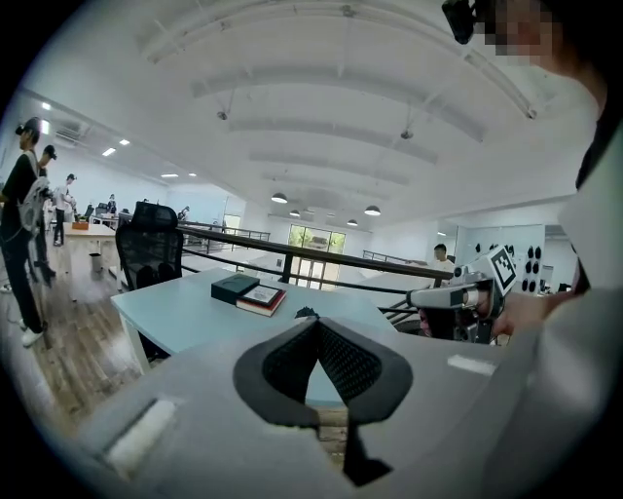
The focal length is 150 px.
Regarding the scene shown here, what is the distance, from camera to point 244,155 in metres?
4.044

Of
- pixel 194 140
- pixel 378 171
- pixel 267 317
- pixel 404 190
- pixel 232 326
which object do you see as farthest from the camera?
pixel 404 190

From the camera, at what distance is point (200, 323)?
1.333 feet

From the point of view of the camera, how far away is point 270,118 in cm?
265.2

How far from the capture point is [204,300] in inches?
21.76

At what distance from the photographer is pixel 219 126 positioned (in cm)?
260.4

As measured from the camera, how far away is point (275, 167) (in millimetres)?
4593

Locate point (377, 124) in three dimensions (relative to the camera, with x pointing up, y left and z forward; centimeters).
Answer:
(252.5, -134.1, 238.6)

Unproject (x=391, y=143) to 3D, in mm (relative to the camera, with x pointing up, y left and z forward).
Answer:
(2381, -1847, 2774)

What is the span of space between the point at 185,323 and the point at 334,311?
0.661 meters

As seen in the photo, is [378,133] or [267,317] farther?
[378,133]

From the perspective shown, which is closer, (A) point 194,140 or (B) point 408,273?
(B) point 408,273

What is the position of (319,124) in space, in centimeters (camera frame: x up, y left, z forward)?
(274.6, -16.3, 275.9)

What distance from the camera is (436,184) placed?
328.2cm

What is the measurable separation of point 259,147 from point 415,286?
530.5 centimetres

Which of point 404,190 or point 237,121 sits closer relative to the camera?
point 237,121

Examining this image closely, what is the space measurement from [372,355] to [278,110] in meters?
3.813

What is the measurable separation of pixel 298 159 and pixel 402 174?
10.437 feet

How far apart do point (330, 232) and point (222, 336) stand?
21.591 ft

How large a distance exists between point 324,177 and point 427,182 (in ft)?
10.962

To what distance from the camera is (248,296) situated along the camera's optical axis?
616 millimetres

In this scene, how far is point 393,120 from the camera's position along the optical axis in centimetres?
212.6

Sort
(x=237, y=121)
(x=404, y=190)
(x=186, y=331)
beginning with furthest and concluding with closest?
1. (x=404, y=190)
2. (x=237, y=121)
3. (x=186, y=331)
